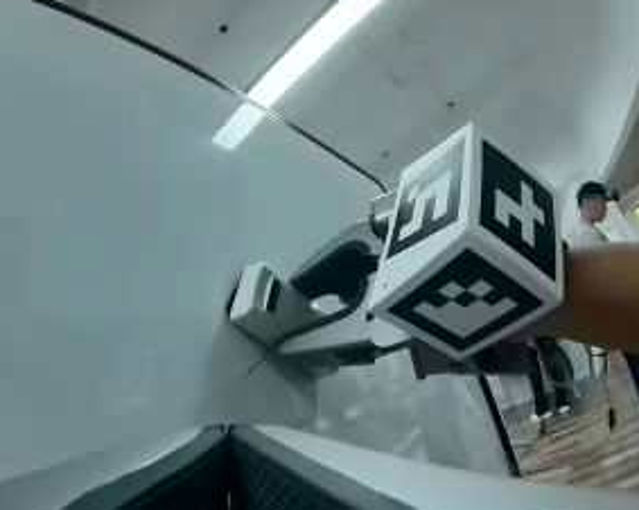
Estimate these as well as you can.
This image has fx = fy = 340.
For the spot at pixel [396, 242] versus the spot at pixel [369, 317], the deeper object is the spot at pixel [369, 317].
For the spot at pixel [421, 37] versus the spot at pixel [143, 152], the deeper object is the spot at pixel [421, 37].
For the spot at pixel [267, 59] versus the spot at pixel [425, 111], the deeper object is the spot at pixel [425, 111].
